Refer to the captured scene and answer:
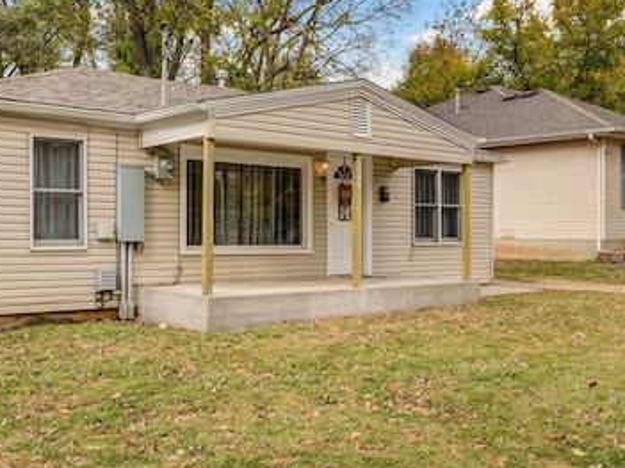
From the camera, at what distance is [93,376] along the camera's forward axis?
6.10 meters

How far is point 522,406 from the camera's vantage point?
18.0 ft

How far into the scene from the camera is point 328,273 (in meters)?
11.3

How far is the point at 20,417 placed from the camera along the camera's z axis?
16.5 ft

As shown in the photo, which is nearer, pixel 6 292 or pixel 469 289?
pixel 6 292

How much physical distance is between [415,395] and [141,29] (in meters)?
17.8

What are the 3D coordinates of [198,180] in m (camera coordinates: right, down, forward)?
(-1.67, -0.78, 9.82)

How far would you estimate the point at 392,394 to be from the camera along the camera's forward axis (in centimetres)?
578

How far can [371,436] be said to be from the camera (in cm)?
477

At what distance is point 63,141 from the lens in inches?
336

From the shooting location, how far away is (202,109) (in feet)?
26.5

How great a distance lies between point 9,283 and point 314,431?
4.95m

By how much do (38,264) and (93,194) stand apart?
1158 mm

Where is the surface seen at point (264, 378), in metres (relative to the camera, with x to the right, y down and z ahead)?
(-0.44, 1.30, 6.18)

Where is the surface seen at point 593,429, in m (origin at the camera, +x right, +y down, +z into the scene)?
(1.92, 1.35, 5.01)

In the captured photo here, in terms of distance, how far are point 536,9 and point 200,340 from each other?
27.7 m

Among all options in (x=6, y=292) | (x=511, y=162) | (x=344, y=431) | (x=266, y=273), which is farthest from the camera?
(x=511, y=162)

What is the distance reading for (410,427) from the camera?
4.97 meters

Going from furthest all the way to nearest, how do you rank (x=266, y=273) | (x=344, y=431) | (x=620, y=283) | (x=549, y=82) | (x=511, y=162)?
(x=549, y=82)
(x=511, y=162)
(x=620, y=283)
(x=266, y=273)
(x=344, y=431)

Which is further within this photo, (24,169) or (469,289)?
(469,289)

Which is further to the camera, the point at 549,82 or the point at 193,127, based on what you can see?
the point at 549,82

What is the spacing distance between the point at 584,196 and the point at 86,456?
53.8ft

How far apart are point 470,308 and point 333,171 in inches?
118
